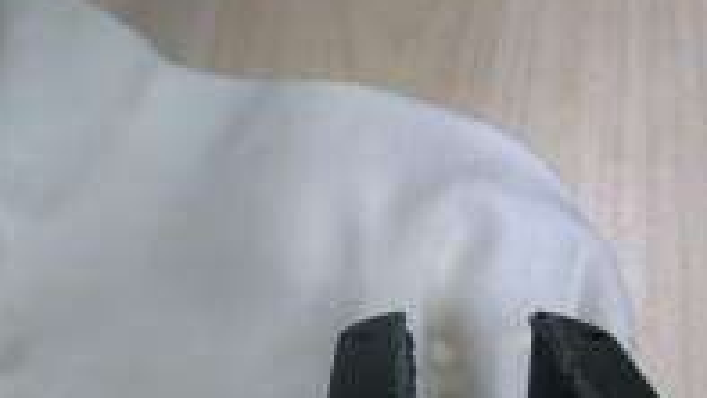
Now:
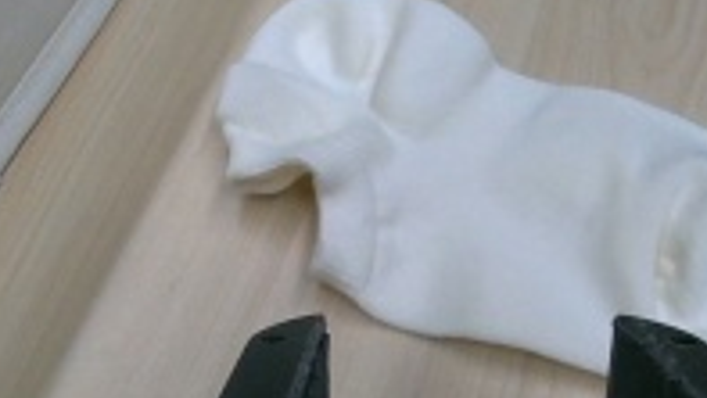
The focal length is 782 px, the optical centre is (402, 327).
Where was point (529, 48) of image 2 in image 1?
[215, 27]
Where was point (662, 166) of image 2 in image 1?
[417, 202]
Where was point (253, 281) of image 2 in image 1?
out of view
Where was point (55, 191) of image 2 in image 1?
out of view
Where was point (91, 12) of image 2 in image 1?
out of view
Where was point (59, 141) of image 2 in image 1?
out of view
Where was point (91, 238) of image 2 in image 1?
out of view
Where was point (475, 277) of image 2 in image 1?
out of view
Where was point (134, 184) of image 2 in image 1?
out of view
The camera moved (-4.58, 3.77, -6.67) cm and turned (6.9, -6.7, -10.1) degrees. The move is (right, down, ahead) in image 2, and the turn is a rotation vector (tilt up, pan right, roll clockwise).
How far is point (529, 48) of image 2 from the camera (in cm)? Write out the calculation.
In image 1: (215, 27)
Lens distortion: small
With the camera's turn undone = (215, 27) rotated by (-6.9, 6.7, 10.1) degrees = (358, 116)
Parallax in x = 358 - 529 = -171 px
Pixels from centre = 358 - 402 = -44 px
Depth = (focal length × move right - pixels from centre × move ahead) / parallax = (782 × (-4.58) - (-44) × (-6.67)) / (-171) = (-3581.56 - 293.48) / (-171) = -3875.04 / (-171) = 22.7 cm
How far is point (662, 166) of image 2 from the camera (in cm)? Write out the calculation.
In image 1: (417, 202)
Lens distortion: small
With the camera's turn undone = (417, 202) rotated by (-6.9, 6.7, 10.1) degrees = (522, 309)
Parallax in y = 309 - 166 = 143 px
Pixels from centre = 309 - 327 = -18 px
Depth = (focal length × move down - pixels from centre × move ahead) / parallax = (782 × 3.77 - (-18) × (-6.67)) / 143 = (2948.14 - 120.06) / 143 = 2828.08 / 143 = 19.8 cm
